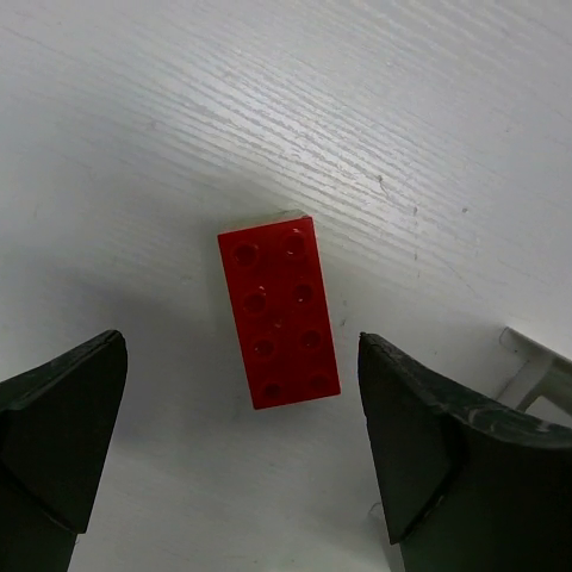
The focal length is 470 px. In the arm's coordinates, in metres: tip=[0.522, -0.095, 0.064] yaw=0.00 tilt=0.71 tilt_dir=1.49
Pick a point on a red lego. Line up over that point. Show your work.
Red lego: at (277, 314)
Going straight down, the gripper lands at: (239, 335)
Error right in the picture ≈ 0.013 m
Error up in the picture ≈ 0.007 m
Picture right, in the arm's axes = (cos(yaw), sin(yaw)) = (cos(0.00), sin(0.00)) = (1.000, 0.000)
Picture up, in the arm's axes = (-sin(yaw), cos(yaw)) = (0.000, 1.000)
Move = error right · picture right + error up · picture up = 0.013 · (1.000, 0.000) + 0.007 · (0.000, 1.000) = (0.013, 0.007) m
New position = tip + move = (0.522, -0.095) + (0.013, 0.007) = (0.535, -0.088) m
Distance to move = √(0.013² + 0.007²) = 0.015 m
Already lined up (within 0.02 m)? 0.015 < 0.02, so yes
